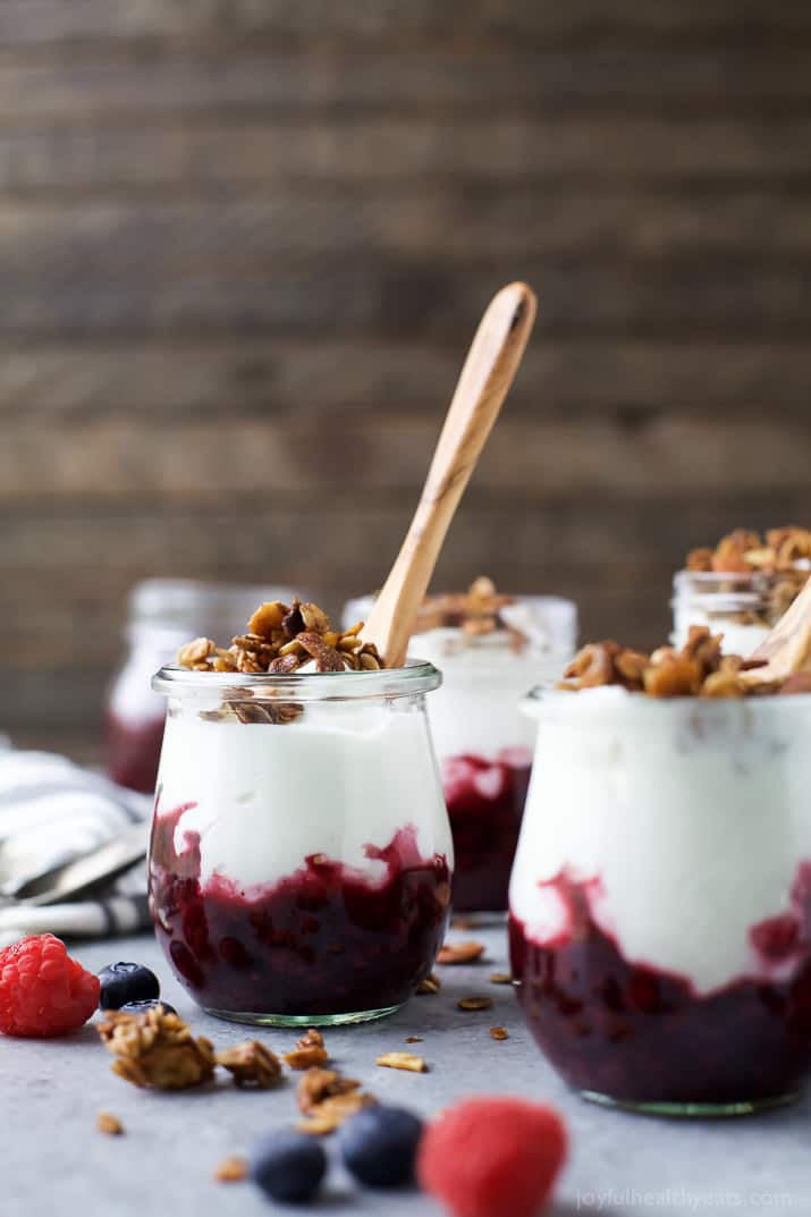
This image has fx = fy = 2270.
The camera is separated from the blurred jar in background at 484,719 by 24.3 in.
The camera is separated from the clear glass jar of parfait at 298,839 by 19.7 in.
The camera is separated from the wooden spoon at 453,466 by 22.0 in.
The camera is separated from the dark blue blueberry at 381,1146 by 16.6 in.
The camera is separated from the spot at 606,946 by 17.5 in.
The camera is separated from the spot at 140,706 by 31.8 in.
